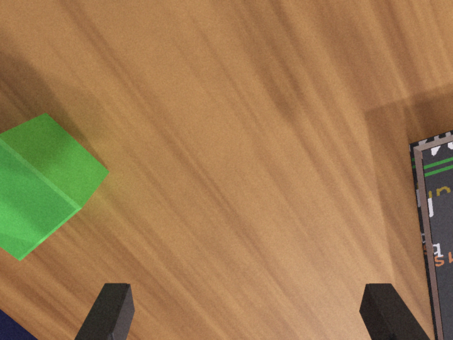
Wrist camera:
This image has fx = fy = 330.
In the wrist camera's image, what's the vertical gap between the cube and the gripper's pointing direction, in centimeters? Answer: Up: 5.1 cm
Where's the cube relative to the claw, left or right? Answer: Left
State the lateral offset of the spot at column 33, row 87 with respect to the gripper tips. In centimeters, please. Answer: Left: 9.5 cm
up or down in the picture so the gripper points at the spot at column 114, row 94 Answer: Up
How far away is the spot at column 319, row 201 from the hand's fingertips, in centimeters? Answer: 6.5 cm
Find the left/right offset of the spot at column 114, row 94 relative to the tips of the gripper. In centimeters, please. Answer: Left: 6.0 cm
